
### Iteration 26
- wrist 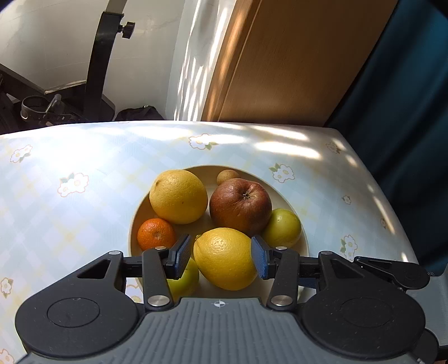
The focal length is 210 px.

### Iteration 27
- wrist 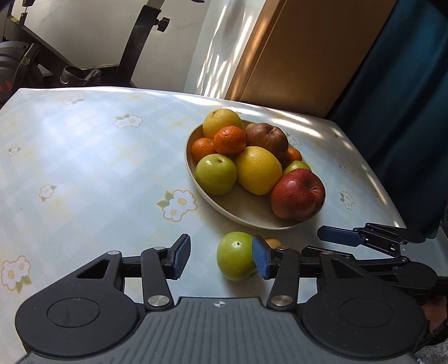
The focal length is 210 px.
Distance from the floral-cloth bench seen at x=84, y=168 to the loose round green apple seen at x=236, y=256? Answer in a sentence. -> The floral-cloth bench seen at x=84, y=168 lies at a distance from the loose round green apple seen at x=236, y=256 of about 0.205 metres.
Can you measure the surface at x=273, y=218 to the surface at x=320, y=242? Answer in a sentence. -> The direct distance between the surface at x=273, y=218 and the surface at x=320, y=242 works out to 0.083 metres.
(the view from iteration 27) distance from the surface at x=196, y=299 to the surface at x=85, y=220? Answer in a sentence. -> The segment joining the surface at x=196, y=299 and the surface at x=85, y=220 has a length of 0.180 metres.
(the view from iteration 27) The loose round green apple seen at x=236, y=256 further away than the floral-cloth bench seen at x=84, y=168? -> no
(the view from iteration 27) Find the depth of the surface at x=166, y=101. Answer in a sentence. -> The distance from the camera to the surface at x=166, y=101 is 0.353 metres.
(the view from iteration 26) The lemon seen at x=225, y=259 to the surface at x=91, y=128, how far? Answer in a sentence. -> In the real scene, the lemon seen at x=225, y=259 and the surface at x=91, y=128 are separated by 0.289 metres, point to point.
